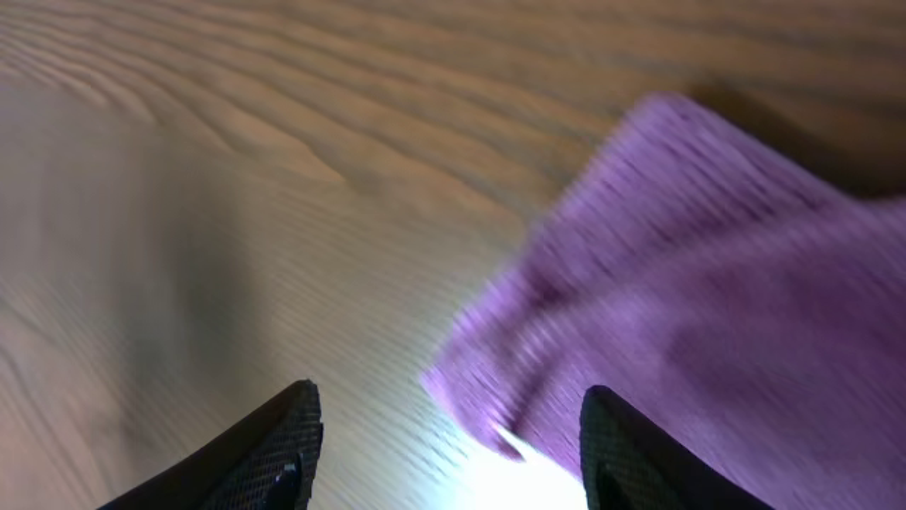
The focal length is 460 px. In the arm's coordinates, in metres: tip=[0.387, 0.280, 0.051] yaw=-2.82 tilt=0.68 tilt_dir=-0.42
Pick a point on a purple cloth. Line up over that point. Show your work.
Purple cloth: pixel (700, 291)
Where the gripper would land: (529, 373)
Error right in the picture ≈ 0.044 m
Error up in the picture ≈ 0.025 m
Picture right, in the arm's axes = (cos(yaw), sin(yaw)) = (cos(-2.82), sin(-2.82)) = (-0.949, -0.316)
Picture up, in the arm's axes = (-sin(yaw), cos(yaw)) = (0.316, -0.949)
Move = error right × picture right + error up × picture up = 0.044 × (-0.949, -0.316) + 0.025 × (0.316, -0.949) = (-0.034, -0.038) m
Target = tip + move = (0.387, 0.280) + (-0.034, -0.038) = (0.353, 0.242) m
Distance to move = √((-0.034)² + (-0.038)²) = 0.051 m
Lined up before the move (within 0.02 m)? 0.051 ≥ 0.02, so no
